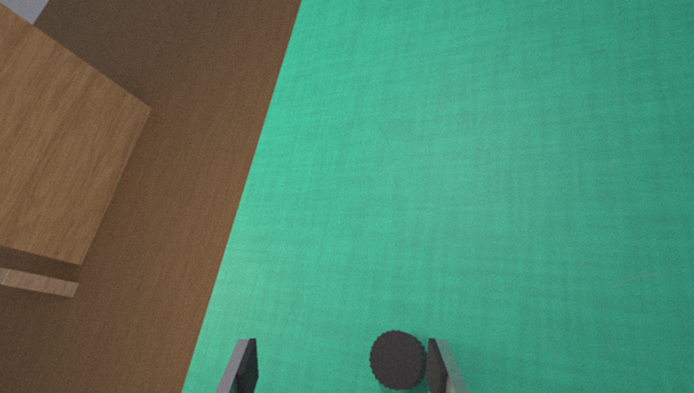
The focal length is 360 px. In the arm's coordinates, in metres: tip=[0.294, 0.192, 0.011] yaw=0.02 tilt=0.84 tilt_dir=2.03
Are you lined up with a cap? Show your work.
Cap: at (398, 360)
Where the gripper would land, going straight down: (416, 365)
Gap right in the picture ≈ -0.010 m
Gap up in the picture ≈ 0.002 m
Picture right, in the arm's axes = (cos(yaw), sin(yaw)) = (cos(0.02), sin(0.02)) = (1.000, 0.020)
Picture up, in the arm's axes = (-sin(yaw), cos(yaw)) = (-0.020, 1.000)
Move = gap right * picture right + gap up * picture up = -0.010 * (1.000, 0.020) + 0.002 * (-0.020, 1.000) = (-0.010, 0.002) m
Target = tip + move = (0.294, 0.192) + (-0.010, 0.002) = (0.284, 0.194) m
Distance to move = sqrt((-0.010)^2 + 0.002^2) = 0.010 m
Lined up (within 0.02 m)? 0.010 < 0.02, so yes
